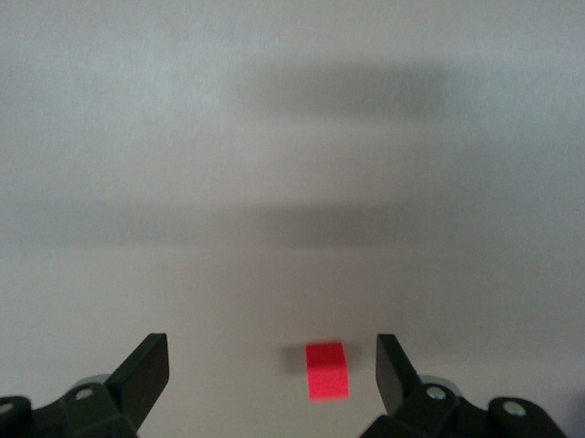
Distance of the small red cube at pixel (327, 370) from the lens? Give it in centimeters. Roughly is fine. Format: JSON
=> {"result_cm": 30}
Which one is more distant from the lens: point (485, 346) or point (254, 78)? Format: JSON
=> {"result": "point (485, 346)"}
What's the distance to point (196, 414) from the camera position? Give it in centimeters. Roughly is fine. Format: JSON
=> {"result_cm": 35}
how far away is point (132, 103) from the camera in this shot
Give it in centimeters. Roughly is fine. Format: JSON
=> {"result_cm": 24}
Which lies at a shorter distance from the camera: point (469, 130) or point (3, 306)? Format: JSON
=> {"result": "point (469, 130)"}
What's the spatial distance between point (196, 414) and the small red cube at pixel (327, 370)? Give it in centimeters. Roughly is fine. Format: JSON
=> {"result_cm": 15}
